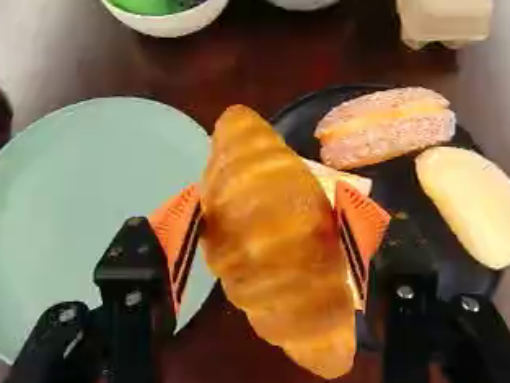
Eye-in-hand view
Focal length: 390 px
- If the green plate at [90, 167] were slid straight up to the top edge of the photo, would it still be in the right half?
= no
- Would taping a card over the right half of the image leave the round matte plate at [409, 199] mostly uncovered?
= no
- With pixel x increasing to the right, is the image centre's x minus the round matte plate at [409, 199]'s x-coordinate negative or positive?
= negative
